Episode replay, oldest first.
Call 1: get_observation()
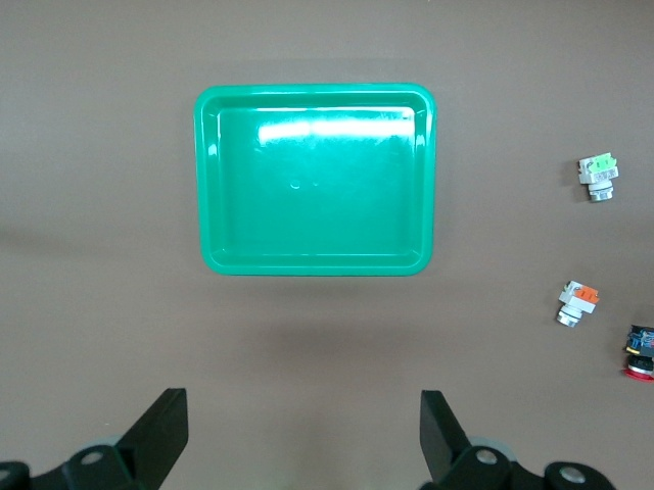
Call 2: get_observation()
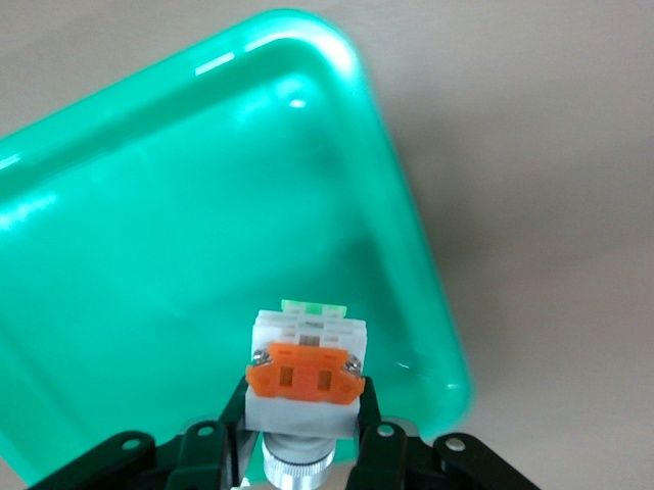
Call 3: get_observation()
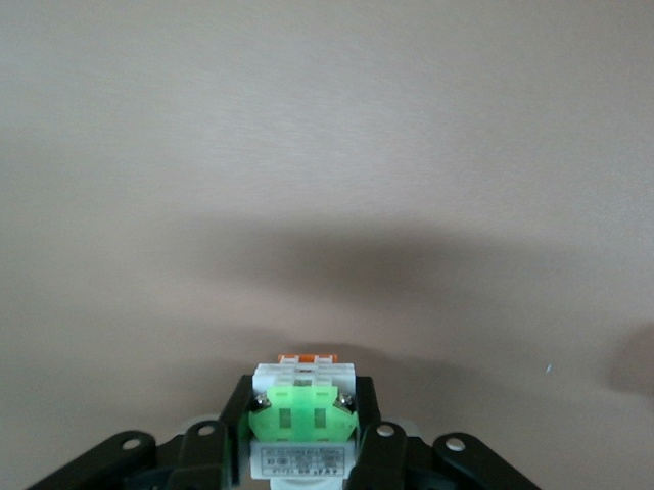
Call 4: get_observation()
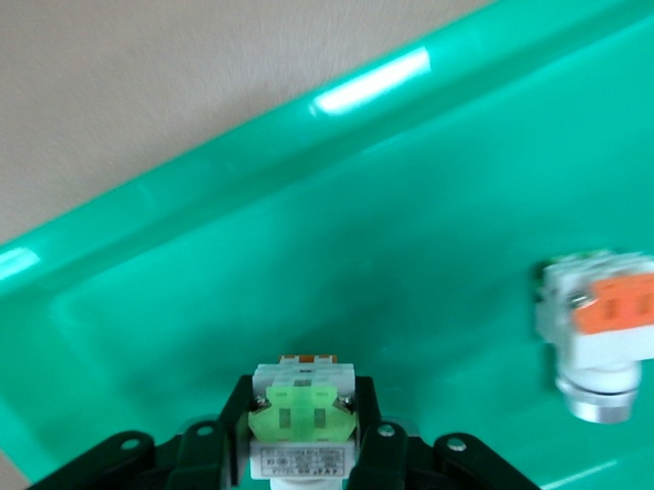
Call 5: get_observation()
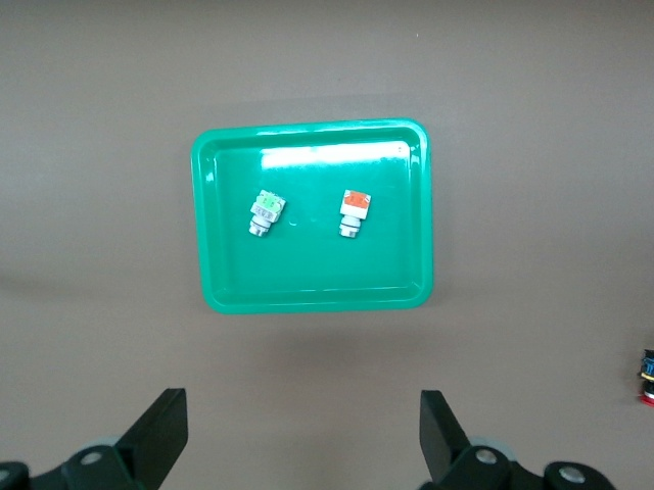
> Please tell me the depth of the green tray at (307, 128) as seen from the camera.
54.5 centimetres
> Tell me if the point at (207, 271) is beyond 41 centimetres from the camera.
yes
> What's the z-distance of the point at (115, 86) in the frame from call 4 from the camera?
13.8 centimetres
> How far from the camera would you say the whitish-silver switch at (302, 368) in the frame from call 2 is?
12.7 centimetres
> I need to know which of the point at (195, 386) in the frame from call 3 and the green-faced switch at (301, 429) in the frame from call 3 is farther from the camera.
the point at (195, 386) in the frame from call 3
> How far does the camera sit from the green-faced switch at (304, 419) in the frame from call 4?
14.3 centimetres
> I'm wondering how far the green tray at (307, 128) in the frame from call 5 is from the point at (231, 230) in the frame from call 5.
18.6 centimetres
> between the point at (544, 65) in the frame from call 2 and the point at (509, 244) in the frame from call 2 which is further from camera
the point at (509, 244) in the frame from call 2
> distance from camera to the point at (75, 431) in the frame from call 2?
30.7 centimetres
